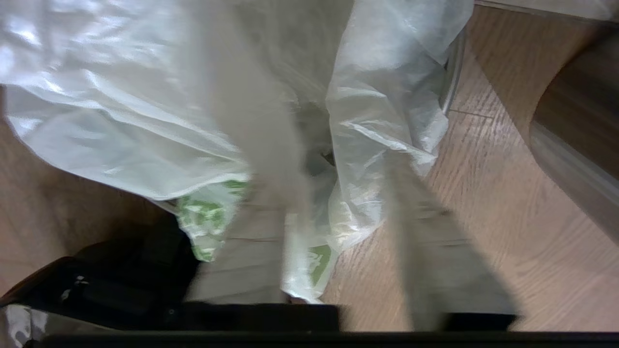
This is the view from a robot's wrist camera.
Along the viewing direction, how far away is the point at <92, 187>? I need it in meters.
0.627
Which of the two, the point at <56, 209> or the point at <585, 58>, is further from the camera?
point at <56, 209>
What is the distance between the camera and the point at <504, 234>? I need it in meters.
0.506
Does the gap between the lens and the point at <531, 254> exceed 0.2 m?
yes
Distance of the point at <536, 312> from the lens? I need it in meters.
0.583
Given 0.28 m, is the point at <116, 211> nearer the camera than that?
no
